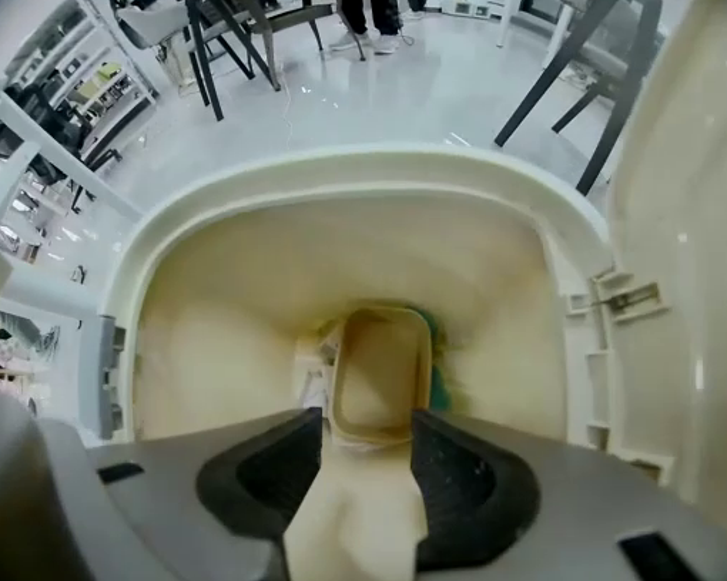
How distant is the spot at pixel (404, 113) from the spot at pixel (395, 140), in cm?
My estimate is 19.9 centimetres.

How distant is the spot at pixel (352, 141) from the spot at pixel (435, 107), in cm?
My estimate is 41.8 centimetres.

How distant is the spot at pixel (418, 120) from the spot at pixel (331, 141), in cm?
My estimate is 34.7 centimetres.

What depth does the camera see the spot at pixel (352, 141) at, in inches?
The depth is 27.0 inches.

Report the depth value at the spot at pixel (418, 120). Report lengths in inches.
27.8 inches, roughly.

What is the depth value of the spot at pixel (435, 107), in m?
0.734 metres or so.

